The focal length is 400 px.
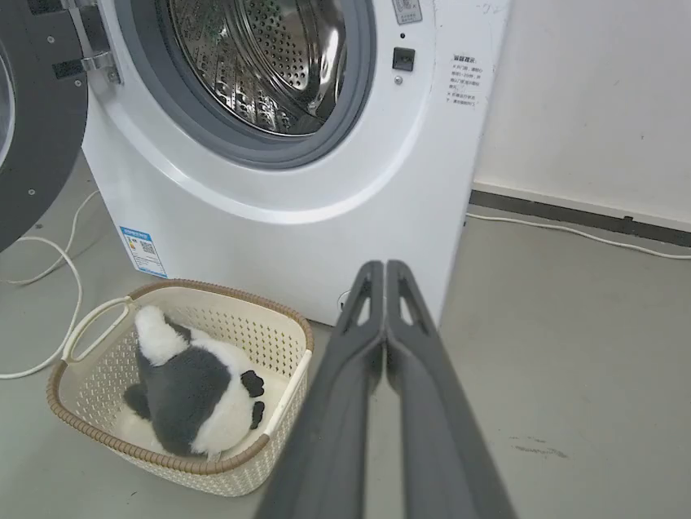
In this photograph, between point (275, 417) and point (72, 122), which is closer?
point (275, 417)

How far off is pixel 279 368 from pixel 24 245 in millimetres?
728

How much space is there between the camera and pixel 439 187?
462 mm

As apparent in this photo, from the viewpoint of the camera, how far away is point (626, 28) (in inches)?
27.56

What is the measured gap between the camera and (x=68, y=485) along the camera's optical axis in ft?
1.817

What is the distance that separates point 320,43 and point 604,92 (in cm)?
59.6

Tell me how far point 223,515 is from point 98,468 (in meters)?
0.194

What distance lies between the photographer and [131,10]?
19.33 inches

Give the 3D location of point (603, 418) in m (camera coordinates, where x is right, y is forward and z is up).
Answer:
(0.409, 0.605, -0.253)

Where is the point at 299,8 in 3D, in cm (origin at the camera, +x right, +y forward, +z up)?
(-8.9, 75.2, 48.2)

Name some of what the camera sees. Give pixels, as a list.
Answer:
- white cable [79,286]

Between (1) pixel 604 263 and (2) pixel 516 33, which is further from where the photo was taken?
(1) pixel 604 263

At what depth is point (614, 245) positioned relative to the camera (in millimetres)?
922

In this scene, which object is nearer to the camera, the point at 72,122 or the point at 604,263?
the point at 72,122

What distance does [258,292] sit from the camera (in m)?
0.719

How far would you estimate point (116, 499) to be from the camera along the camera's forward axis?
53.9cm

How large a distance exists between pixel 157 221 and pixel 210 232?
0.106m

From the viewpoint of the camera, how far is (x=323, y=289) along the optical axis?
65.3 centimetres
